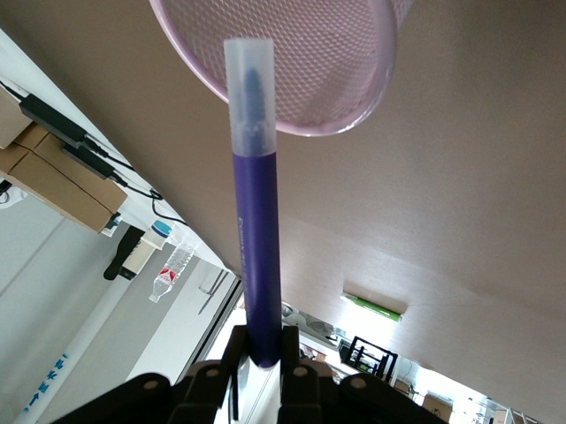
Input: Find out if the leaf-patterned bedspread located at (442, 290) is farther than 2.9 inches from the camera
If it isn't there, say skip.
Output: skip
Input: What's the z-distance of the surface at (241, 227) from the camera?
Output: approximately 5.2 inches
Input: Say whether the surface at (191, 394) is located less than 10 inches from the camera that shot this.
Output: yes
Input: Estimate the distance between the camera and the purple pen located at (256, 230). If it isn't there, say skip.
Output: approximately 5.0 inches
